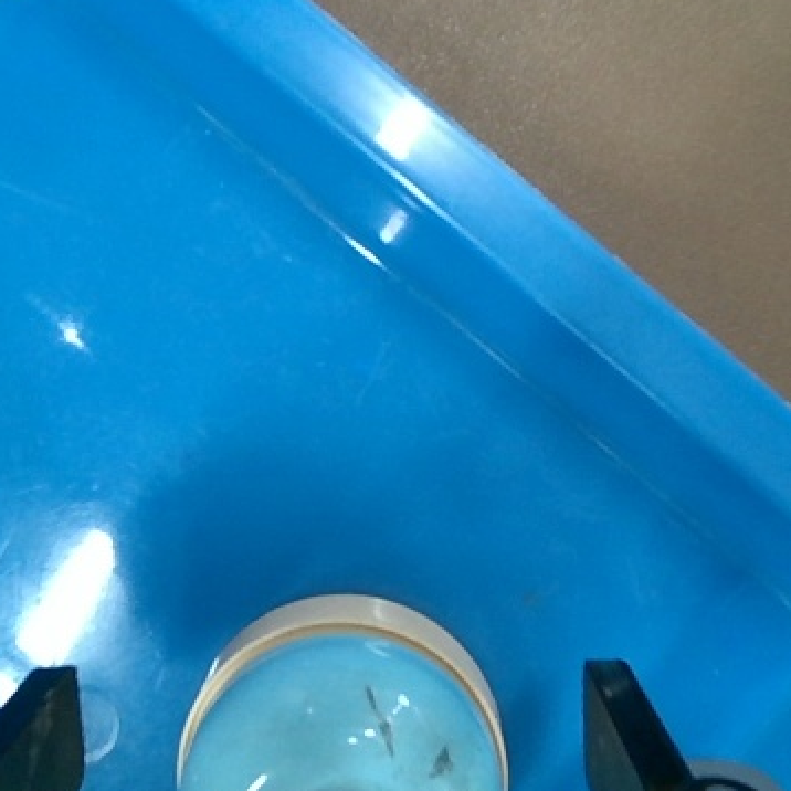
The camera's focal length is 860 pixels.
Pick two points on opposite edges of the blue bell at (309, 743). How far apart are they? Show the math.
Actual span ≈ 6.2 cm
Edges: (180, 743), (504, 743)
Span in pixels = 504 - 180 = 324 px
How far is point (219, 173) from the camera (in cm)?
17.3
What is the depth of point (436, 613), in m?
0.178
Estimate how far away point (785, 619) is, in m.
0.174
